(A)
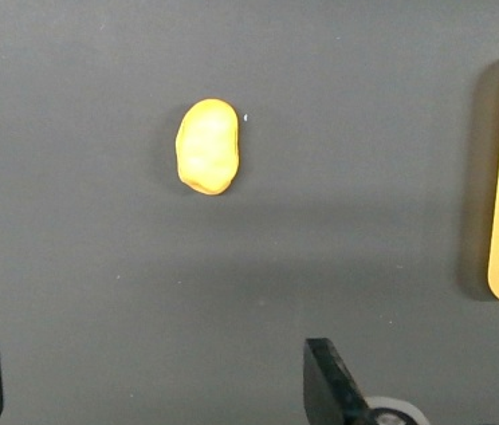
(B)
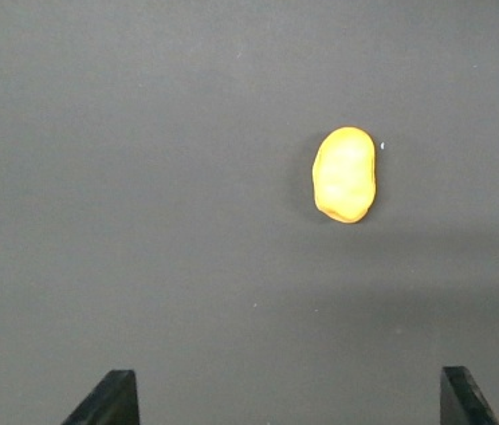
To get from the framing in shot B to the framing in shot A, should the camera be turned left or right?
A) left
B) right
B) right

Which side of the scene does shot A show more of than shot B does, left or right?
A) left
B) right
B) right

